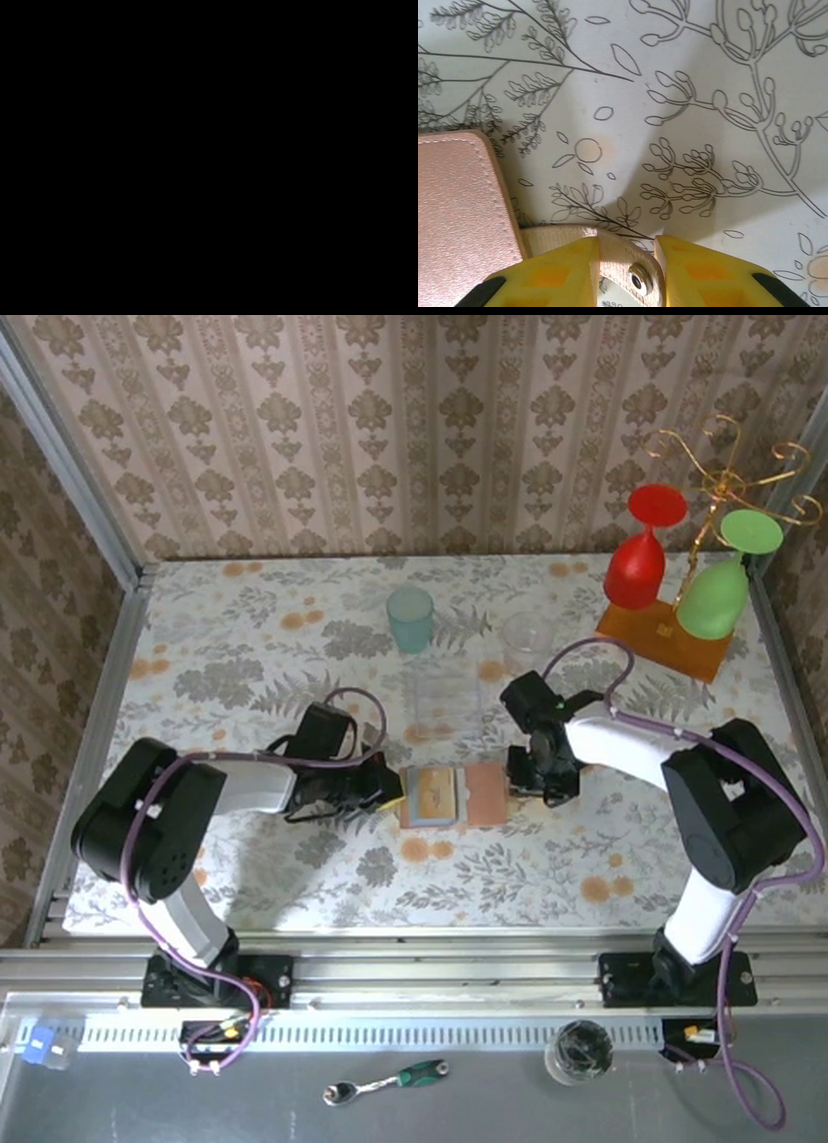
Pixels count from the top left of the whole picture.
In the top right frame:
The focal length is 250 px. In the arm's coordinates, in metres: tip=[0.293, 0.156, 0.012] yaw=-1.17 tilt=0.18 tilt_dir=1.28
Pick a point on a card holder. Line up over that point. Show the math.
Card holder: at (456, 211)
Going straight down, the gripper lands at: (628, 248)
Error right in the picture: about -0.070 m
Error up in the picture: about 0.009 m
Picture right, in the arm's axes = (cos(yaw), sin(yaw)) = (cos(-1.17), sin(-1.17)) = (0.390, -0.921)
Picture up, in the arm's axes = (-sin(yaw), cos(yaw)) = (0.921, 0.390)
Move = error right * picture right + error up * picture up = -0.070 * (0.390, -0.921) + 0.009 * (0.921, 0.390) = (-0.019, 0.068) m
Target = tip + move = (0.293, 0.156) + (-0.019, 0.068) = (0.274, 0.224) m
Length of the move = sqrt((-0.019)^2 + 0.068^2) = 0.071 m
Lined up already (within 0.02 m)? 0.071 >= 0.02, so no
